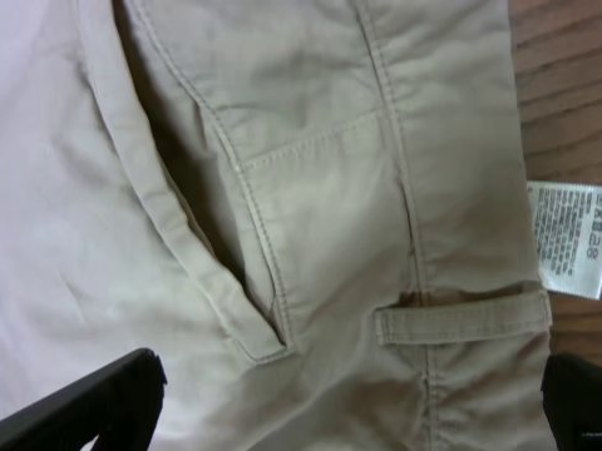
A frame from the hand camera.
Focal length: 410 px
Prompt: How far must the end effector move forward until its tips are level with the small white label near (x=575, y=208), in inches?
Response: Only counting the approach direction, the small white label near (x=575, y=208) is forward of the fingertip plane by 2.9 in.

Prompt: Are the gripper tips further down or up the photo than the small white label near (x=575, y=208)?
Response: In the photo, the gripper tips appear further down.

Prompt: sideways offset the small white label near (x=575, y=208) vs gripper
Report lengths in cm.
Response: Relative to the jaws, the side-to-side position of the small white label near (x=575, y=208) is 8.5 cm to the right.

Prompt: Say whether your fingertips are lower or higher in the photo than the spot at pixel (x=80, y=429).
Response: The fingertips are higher in the photo.

